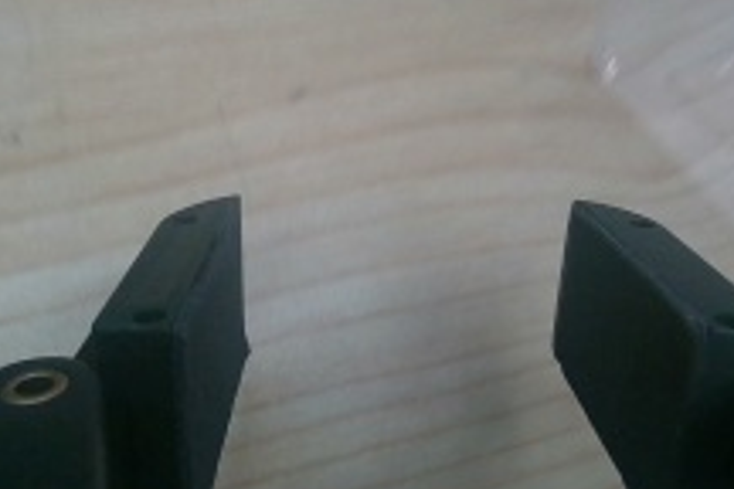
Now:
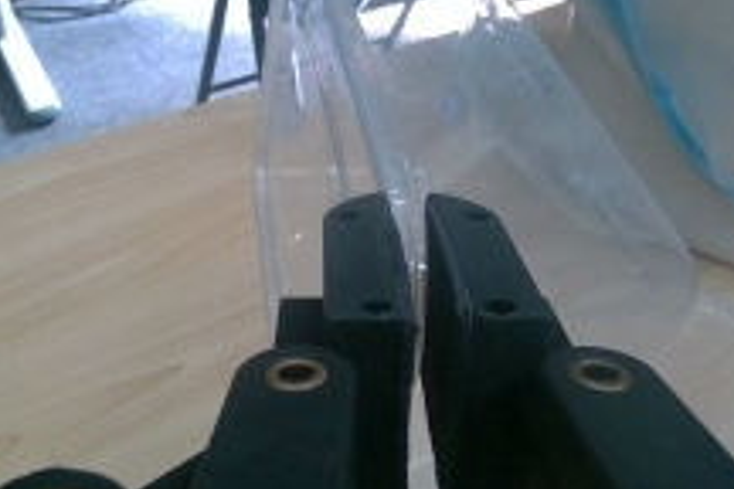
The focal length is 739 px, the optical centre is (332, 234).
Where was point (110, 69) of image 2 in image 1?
out of view
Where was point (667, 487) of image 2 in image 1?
on the gripper
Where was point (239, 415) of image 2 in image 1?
on the gripper
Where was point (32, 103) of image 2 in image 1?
out of view
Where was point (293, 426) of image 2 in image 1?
on the gripper
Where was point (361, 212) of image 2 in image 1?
moved
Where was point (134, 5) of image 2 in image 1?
out of view
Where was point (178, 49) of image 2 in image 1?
out of view
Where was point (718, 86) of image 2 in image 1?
out of view
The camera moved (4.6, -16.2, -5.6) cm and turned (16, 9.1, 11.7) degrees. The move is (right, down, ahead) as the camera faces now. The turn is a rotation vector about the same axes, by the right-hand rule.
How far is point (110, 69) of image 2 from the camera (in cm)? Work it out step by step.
In image 1: out of view, so can't triangulate
Estimated depth ~ 165.0 cm
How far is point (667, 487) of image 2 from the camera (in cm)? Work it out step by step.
In image 1: it moves with the camera, so can't triangulate
Estimated depth ~ 5.7 cm
